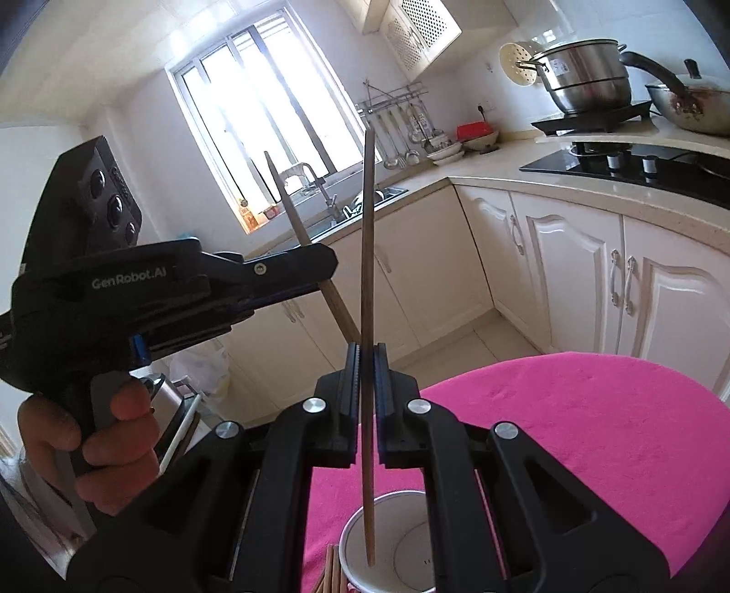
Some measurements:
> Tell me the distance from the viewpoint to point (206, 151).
approx. 55.3 in
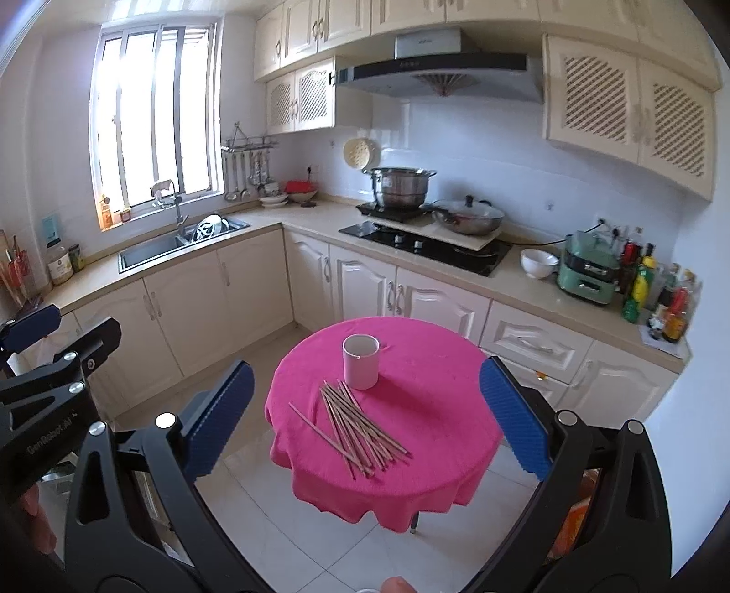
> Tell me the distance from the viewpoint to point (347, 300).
approx. 56.7 in
